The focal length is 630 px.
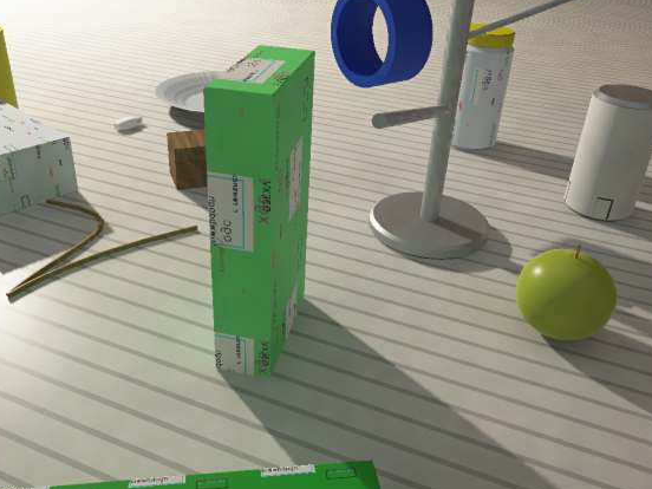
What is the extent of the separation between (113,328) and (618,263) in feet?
1.416

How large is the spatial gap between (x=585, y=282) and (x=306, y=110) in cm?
22.2

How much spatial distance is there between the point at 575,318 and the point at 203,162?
1.263ft

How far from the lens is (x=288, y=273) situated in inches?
16.83

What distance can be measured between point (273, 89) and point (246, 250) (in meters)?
0.097

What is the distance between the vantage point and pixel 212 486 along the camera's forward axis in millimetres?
297

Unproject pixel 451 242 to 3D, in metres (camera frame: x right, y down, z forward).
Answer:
(0.110, -0.002, 0.560)

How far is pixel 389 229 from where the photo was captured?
57.4cm

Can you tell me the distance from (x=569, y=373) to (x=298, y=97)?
26.4cm

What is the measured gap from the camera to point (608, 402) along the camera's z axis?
0.420 meters

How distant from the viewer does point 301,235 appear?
452 millimetres

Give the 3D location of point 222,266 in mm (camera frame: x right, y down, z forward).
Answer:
(-62, 13, 381)

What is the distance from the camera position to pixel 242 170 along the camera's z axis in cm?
34.5

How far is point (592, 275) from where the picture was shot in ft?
1.446

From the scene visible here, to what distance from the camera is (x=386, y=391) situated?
41.6 cm

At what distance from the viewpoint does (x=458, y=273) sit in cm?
54.3

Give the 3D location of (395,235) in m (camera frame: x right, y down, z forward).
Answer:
(0.061, -0.008, 0.565)

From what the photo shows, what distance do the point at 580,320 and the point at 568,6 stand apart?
59.31 inches
